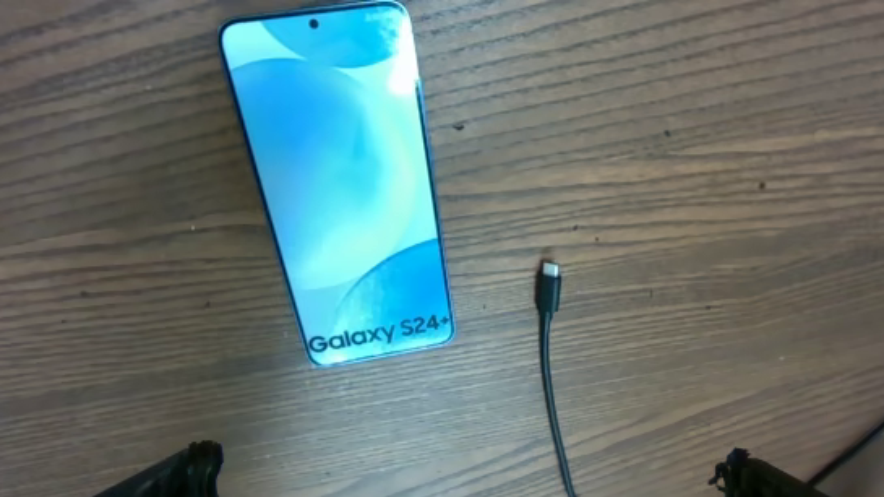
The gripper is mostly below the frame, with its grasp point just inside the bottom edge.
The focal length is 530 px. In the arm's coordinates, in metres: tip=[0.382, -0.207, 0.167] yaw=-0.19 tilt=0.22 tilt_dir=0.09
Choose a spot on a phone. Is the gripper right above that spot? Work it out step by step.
Phone: at (320, 62)
Where the gripper would land: (401, 233)
Gap right in the image ≈ -0.029 m
Gap up in the image ≈ 0.072 m
Image right, in the arm's axes = (cos(yaw), sin(yaw)) = (cos(-0.19), sin(-0.19)) = (0.982, -0.189)
Image up, in the arm's axes = (-sin(yaw), cos(yaw)) = (0.189, 0.982)
Move = gap right × image right + gap up × image up = -0.029 × (0.982, -0.189) + 0.072 × (0.189, 0.982) = (-0.015, 0.076) m
Target = tip + move = (0.382, -0.207) + (-0.015, 0.076) = (0.367, -0.131) m
Distance to move = √((-0.015)² + 0.076²) = 0.077 m
Lined up (within 0.02 m)? 0.077 ≥ 0.02, so no
